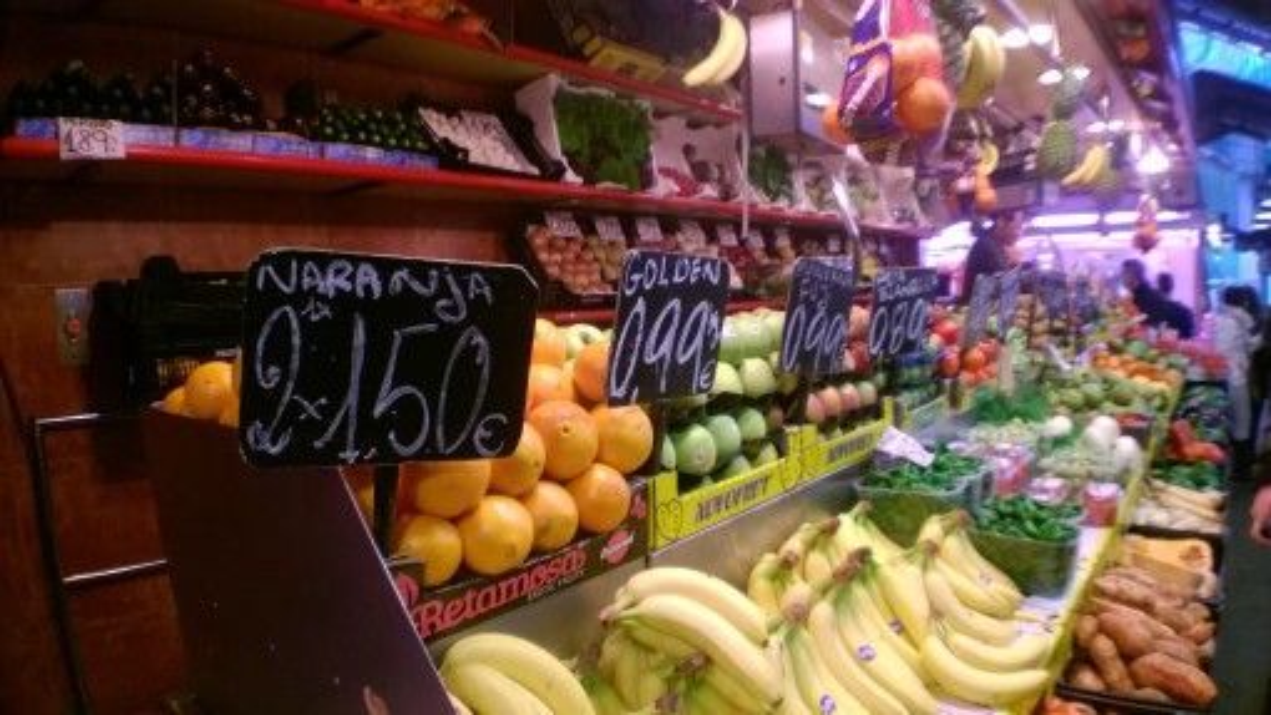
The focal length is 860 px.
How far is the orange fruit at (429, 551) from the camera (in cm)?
133.4
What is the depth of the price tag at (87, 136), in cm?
241.0
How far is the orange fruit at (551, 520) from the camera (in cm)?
151.2
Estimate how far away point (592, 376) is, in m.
1.802
